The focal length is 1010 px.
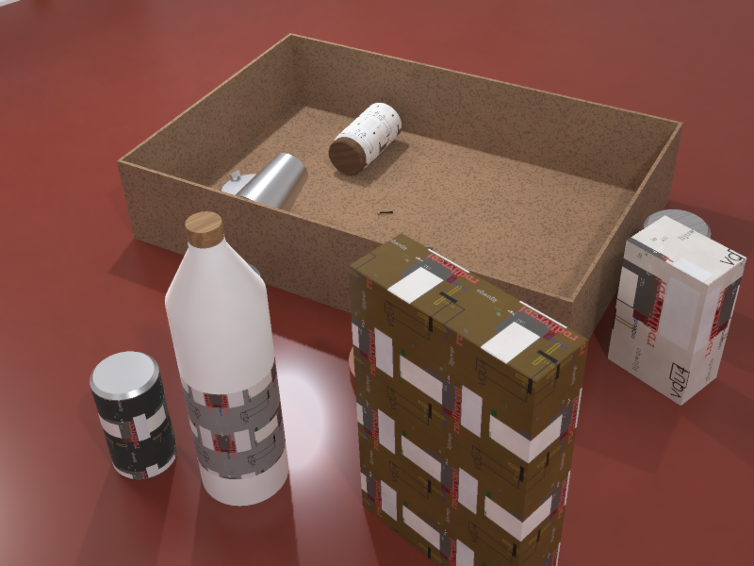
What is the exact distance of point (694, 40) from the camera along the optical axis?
68.59 inches

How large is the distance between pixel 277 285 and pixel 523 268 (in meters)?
0.307

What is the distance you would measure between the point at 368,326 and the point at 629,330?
38.7cm

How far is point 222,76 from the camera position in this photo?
5.537ft

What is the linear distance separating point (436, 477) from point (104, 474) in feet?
1.221

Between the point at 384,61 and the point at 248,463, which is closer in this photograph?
the point at 248,463

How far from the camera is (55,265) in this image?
4.274 feet

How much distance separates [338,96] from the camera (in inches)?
61.19

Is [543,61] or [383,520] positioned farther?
[543,61]

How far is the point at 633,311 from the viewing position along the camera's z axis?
1073 millimetres

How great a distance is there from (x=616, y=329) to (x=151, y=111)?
0.857 metres

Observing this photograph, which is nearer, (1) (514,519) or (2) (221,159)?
(1) (514,519)

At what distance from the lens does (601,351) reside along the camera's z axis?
1.150 m

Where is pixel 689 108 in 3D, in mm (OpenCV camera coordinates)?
(482, -270, 1565)

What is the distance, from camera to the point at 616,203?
136.9 centimetres

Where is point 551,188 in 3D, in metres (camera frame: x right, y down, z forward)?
(0.242, -0.131, 1.401)

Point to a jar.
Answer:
[365,139]

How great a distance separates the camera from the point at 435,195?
54.92 inches
